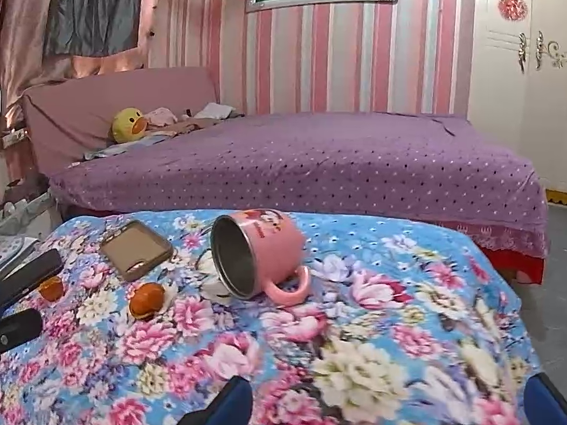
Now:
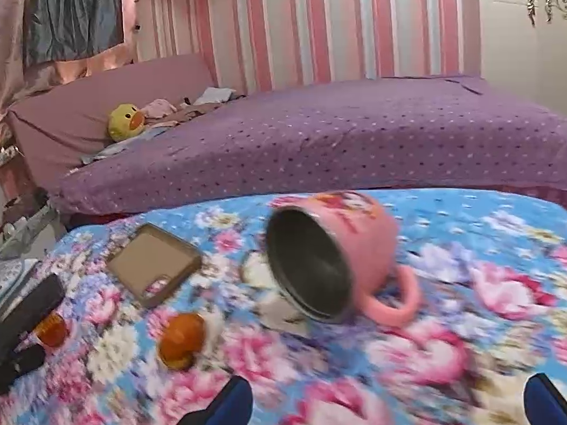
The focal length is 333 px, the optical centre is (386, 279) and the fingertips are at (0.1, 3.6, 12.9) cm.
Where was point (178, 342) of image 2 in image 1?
[142, 300]
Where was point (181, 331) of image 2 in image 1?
[147, 293]
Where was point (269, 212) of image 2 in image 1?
[215, 219]
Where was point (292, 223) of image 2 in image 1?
[226, 228]
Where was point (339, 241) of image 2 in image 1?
[251, 243]
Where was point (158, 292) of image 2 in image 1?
[136, 270]
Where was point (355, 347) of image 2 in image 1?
[256, 315]
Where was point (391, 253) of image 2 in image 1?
[297, 258]
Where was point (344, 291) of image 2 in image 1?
[252, 278]
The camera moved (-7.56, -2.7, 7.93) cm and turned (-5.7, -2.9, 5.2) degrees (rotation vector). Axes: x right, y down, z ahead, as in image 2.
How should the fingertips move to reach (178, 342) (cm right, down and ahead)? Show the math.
In image 1: (142, 300)
Lens distortion: noticeable, but triangulation still works here
With the camera's turn undone = (142, 300) rotated by (5.7, 2.9, -5.2) degrees = (169, 287)
Shift in y = 287 - 342 = -55 px
Pixels from centre = 287 - 279 = 8 px
Depth = (focal length · move down - pixels from centre · move ahead) / shift = (333 · (-2.7) - 8 · 7.93) / (-55) = (-899.1 - 63.44) / (-55) = -962.54 / (-55) = 17.5 cm
Right of the camera ≈ -12.9 cm
Down from the camera ≈ 3.9 cm
From the fingertips = (right, down, depth) - fingertips = (-12.9, 3.9, 17.5) - (0.1, 3.6, 12.9) = (-13.0, 0.3, 4.6) cm
Between the fingers? no
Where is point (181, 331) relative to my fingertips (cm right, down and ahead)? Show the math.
In image 1: (147, 293)
Lens distortion: noticeable, but triangulation still works here
With the camera's turn undone = (147, 293) rotated by (5.7, 2.9, -5.2) degrees = (173, 280)
Shift in y = 280 - 331 = -51 px
Pixels from centre = 280 - 279 = 1 px
Depth = (focal length · move down - pixels from centre · move ahead) / shift = (333 · (-2.7) - 1 · 7.93) / (-51) = (-899.1 - 7.93) / (-51) = -907.03 / (-51) = 17.8 cm
Right of the camera ≈ -12.8 cm
Down from the camera ≈ 3.3 cm
From the fingertips = (right, down, depth) - fingertips = (-12.8, 3.3, 17.8) - (0.1, 3.6, 12.9) = (-12.9, -0.3, 4.9) cm
Between the fingers? no
